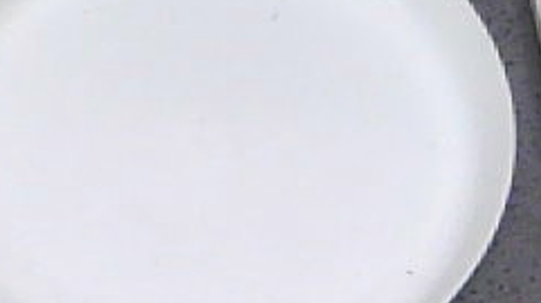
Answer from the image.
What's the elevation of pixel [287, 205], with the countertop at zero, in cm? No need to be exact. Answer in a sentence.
Its height is 0 cm.

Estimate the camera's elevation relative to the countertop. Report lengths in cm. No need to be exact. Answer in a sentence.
It's 28 cm up.

